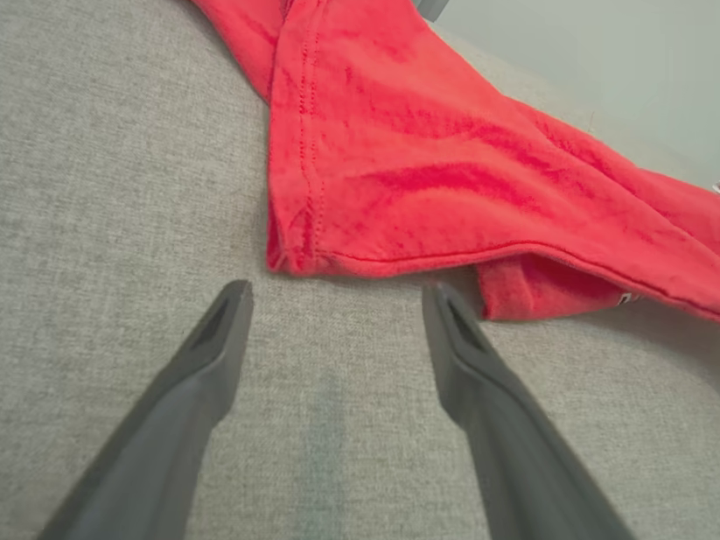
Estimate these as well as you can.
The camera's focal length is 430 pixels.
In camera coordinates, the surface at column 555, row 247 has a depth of 0.18 meters.
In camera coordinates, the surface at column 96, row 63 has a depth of 0.15 meters.
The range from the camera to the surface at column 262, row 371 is 0.13 meters.
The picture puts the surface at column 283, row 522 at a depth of 0.11 meters.
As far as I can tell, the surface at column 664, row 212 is 0.25 meters from the camera.
